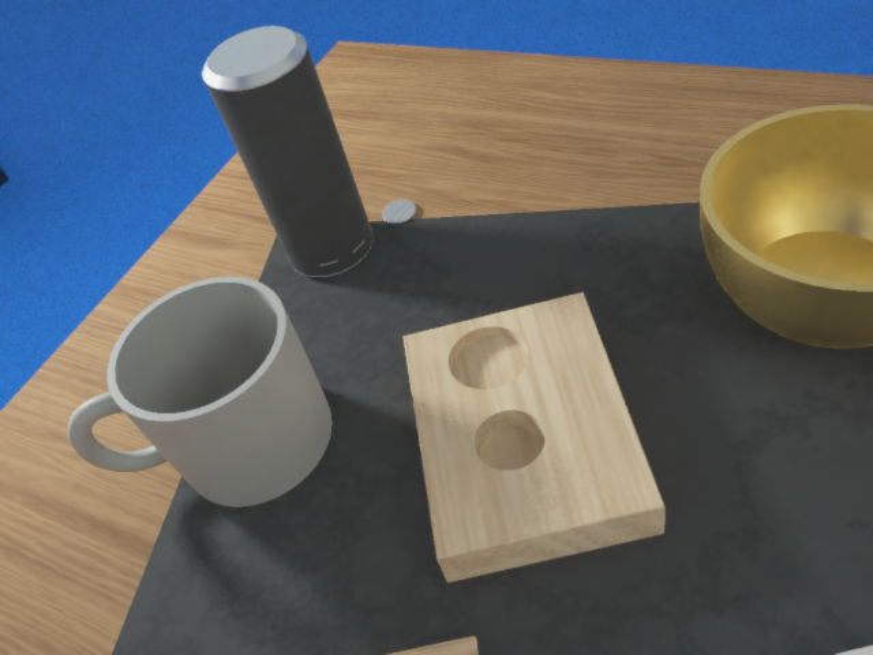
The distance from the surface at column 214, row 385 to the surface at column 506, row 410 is 0.158 m.
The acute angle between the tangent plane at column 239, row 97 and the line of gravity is 0 deg.
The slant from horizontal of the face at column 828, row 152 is 80 deg.
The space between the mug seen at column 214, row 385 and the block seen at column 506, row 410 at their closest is 0.044 m.
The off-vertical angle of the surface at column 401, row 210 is 90 deg.
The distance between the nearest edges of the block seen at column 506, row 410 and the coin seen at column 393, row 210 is 0.111 m.
